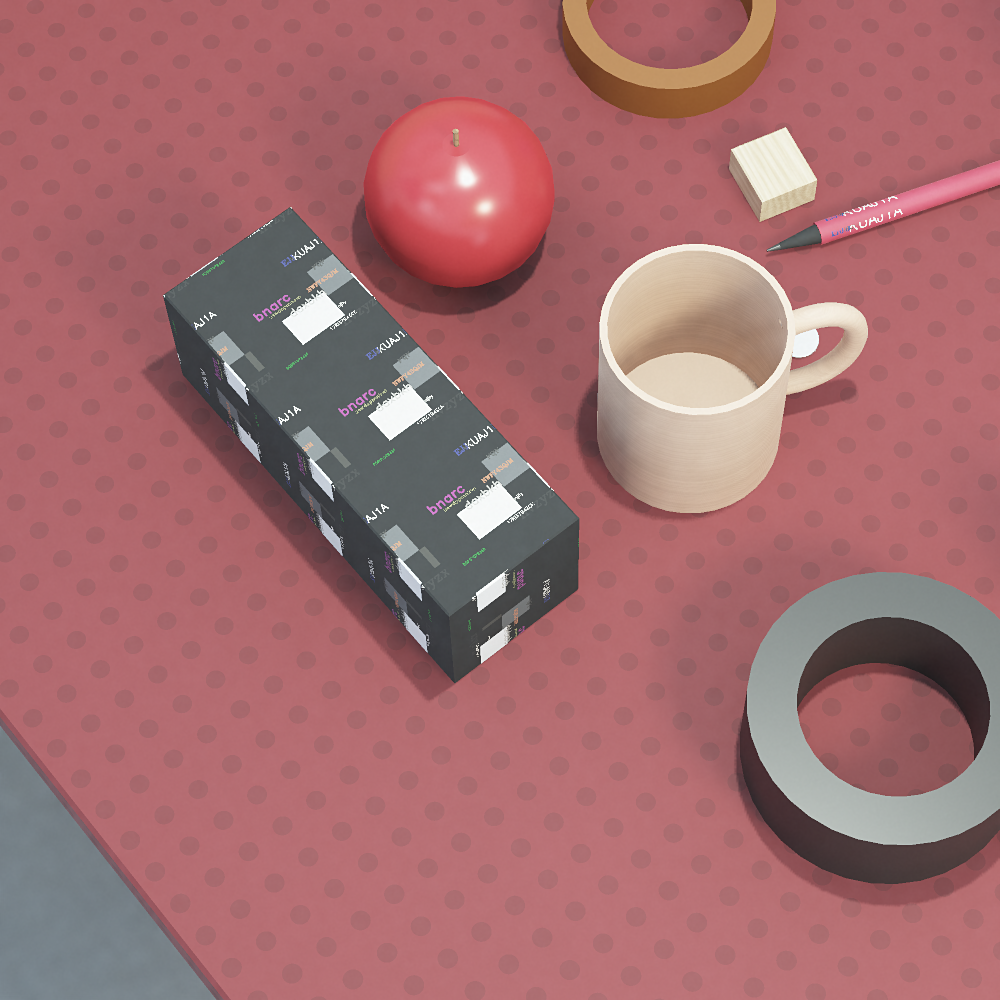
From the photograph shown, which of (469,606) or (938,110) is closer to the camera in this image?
(469,606)

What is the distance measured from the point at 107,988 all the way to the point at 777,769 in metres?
0.81

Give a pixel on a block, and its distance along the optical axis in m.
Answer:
(772, 174), 1.264 m

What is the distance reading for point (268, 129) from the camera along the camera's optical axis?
130.1 cm

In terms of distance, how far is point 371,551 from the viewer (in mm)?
1157

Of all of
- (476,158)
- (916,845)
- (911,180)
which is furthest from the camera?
(911,180)

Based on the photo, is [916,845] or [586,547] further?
[586,547]

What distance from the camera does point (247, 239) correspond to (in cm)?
119.3

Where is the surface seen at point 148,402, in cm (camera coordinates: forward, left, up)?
(124.1, 15.3, 4.2)

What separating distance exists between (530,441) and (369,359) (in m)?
0.10

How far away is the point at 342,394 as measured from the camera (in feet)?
3.81

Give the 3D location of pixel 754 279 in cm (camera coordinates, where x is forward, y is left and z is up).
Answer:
(116.6, -10.4, 9.0)

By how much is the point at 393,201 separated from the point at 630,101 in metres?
0.14

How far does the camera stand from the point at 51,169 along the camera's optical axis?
129.3 centimetres

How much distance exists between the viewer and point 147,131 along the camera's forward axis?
1.30m

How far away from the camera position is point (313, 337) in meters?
1.17

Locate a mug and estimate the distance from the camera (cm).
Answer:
(703, 358), 124.1 cm

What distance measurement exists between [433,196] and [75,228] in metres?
0.18

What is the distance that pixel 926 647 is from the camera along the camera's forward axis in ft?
3.79
